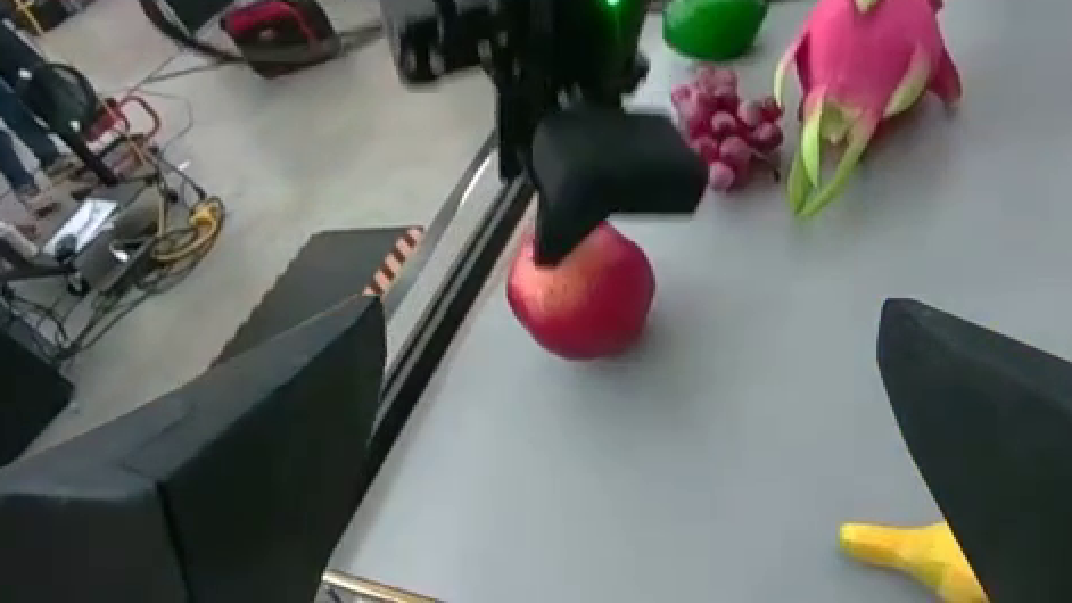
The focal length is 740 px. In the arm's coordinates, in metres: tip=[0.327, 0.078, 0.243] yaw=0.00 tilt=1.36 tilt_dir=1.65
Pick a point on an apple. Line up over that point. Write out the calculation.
Apple: at (581, 290)
Going straight down, the gripper lands: below the image
Offset right in the image ≈ -0.067 m
Offset up in the image ≈ 0.223 m
Image right, in the arm's axes = (cos(yaw), sin(yaw)) = (cos(0.00), sin(0.00)) = (1.000, 0.000)
Image up, in the arm's axes = (-sin(yaw), cos(yaw)) = (0.000, 1.000)
Move = offset right × image right + offset up × image up = -0.067 × (1.000, 0.000) + 0.223 × (0.000, 1.000) = (-0.067, 0.223) m
New position = tip + move = (0.327, 0.078) + (-0.067, 0.223) = (0.260, 0.301) m
Length of the move = √((-0.067)² + 0.223²) = 0.233 m
Lined up before moving (within 0.02 m)? 0.233 ≥ 0.02, so no
